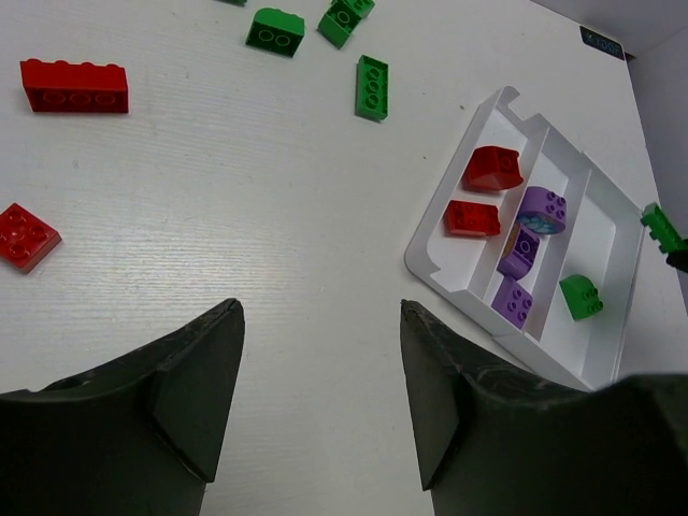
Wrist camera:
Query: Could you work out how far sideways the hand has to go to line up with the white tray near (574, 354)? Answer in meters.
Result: right: 0.280
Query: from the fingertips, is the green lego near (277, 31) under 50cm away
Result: Yep
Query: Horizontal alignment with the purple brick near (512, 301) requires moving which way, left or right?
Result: right
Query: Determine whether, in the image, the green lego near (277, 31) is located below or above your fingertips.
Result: Above
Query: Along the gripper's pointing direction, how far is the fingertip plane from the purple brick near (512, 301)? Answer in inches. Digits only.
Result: 6.3
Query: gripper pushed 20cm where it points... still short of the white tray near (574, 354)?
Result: Nope
